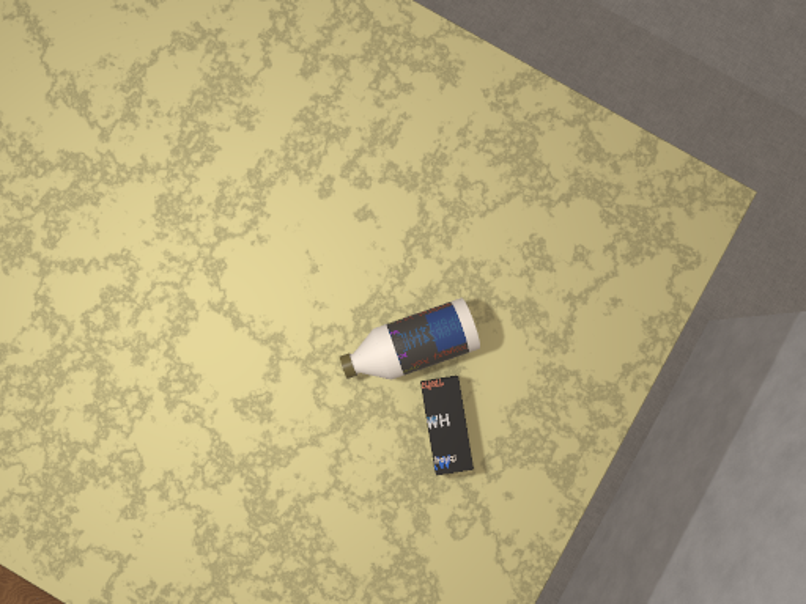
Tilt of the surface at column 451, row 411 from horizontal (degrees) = 0°
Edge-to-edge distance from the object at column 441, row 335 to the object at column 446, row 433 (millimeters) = 15 millimetres
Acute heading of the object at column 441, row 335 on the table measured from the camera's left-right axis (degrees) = 19°
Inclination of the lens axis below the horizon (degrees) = 85°
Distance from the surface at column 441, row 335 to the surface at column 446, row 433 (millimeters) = 124 millimetres
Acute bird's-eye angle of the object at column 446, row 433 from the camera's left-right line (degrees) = 81°
